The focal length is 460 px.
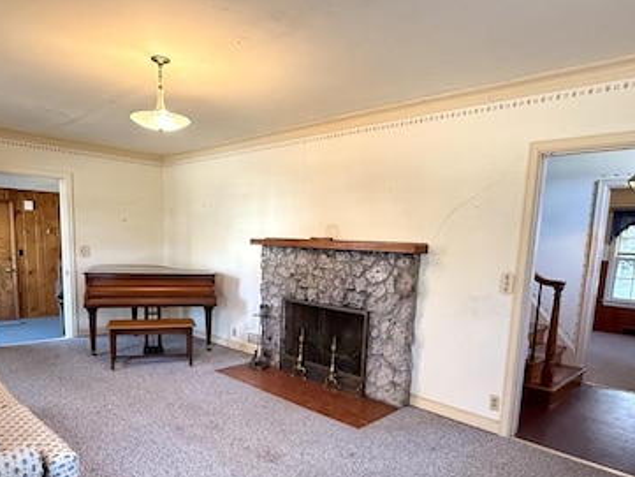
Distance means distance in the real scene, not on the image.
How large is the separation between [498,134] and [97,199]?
464 cm

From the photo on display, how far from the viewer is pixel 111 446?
2.66 m

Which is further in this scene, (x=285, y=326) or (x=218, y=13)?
(x=285, y=326)

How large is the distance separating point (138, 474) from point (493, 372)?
2.44 meters

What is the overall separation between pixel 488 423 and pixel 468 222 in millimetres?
1460

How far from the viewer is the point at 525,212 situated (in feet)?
10.2

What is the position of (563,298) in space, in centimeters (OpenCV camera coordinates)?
(272, 71, 514)

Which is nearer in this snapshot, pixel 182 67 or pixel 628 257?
pixel 182 67

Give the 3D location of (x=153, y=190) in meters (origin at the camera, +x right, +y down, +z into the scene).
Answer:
(-2.23, -0.59, 6.23)

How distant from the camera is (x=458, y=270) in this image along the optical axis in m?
3.43

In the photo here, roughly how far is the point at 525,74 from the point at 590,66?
1.12 feet

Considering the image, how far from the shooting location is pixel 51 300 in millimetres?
7176

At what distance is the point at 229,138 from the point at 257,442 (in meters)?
3.35

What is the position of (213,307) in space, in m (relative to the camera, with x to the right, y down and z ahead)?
(-1.22, 0.83, 5.20)

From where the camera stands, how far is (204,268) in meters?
5.74

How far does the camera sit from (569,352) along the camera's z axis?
494 centimetres

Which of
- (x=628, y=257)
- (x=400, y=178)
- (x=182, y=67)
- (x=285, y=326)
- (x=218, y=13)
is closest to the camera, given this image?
(x=218, y=13)

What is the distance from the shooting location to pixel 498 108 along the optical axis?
10.8 ft

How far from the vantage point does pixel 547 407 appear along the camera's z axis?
3.73m

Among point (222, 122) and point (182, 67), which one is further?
point (222, 122)

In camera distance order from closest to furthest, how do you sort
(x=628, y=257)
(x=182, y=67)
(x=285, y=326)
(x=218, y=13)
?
(x=218, y=13) → (x=182, y=67) → (x=285, y=326) → (x=628, y=257)

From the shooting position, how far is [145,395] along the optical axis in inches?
140

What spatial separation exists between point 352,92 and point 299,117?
808 mm
